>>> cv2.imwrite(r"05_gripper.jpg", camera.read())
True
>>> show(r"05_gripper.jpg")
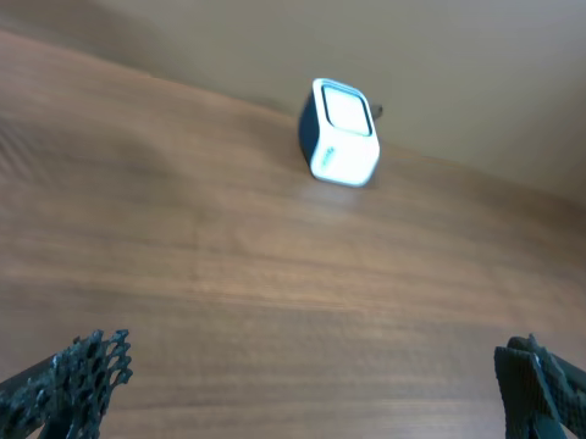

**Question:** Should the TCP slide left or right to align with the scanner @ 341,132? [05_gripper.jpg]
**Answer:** Right

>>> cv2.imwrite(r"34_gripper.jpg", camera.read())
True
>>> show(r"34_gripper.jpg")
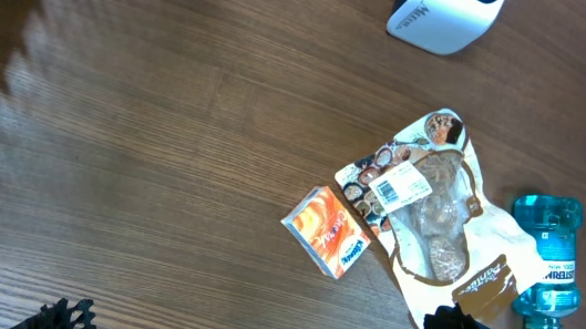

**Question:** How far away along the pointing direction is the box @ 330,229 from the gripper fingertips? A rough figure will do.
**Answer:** Around 8 inches

